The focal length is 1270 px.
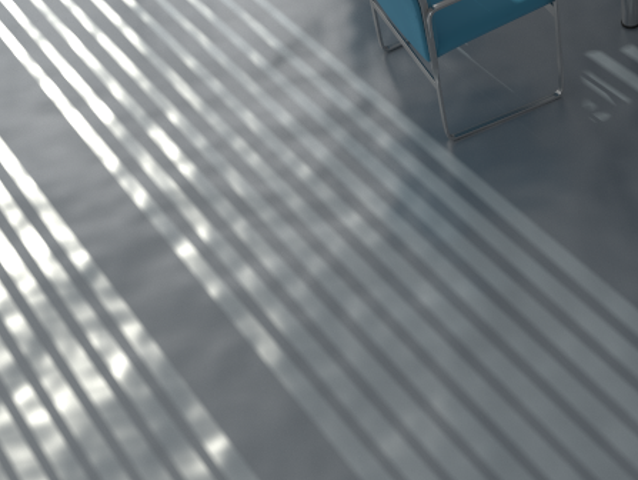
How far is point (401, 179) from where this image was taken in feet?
12.7

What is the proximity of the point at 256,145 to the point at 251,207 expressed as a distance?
269mm

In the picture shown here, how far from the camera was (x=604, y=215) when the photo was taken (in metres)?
3.63

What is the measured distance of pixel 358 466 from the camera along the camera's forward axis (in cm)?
326

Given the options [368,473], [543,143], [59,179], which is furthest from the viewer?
[59,179]

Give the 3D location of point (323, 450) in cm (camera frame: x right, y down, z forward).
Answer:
(1, 54, 331)

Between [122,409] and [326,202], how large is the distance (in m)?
0.88

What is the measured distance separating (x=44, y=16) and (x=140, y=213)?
1179 mm

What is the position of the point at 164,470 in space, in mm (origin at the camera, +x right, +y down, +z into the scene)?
(-405, 602, 3356)

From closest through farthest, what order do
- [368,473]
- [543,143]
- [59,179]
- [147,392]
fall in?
[368,473]
[147,392]
[543,143]
[59,179]

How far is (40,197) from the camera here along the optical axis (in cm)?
410

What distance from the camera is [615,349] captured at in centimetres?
334

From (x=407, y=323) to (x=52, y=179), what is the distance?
136 centimetres

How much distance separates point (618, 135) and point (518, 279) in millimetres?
608

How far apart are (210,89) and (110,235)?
26.3 inches

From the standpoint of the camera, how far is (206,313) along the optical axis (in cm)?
367

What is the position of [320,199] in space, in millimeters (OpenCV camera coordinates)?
(4, -125, 3867)

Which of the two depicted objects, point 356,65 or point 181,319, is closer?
point 181,319

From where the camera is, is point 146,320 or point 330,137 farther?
point 330,137

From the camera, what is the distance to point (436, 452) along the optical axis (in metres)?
3.24

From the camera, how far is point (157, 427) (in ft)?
11.3

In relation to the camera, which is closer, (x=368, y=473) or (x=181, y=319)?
(x=368, y=473)

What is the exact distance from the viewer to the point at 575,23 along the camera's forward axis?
13.6 feet
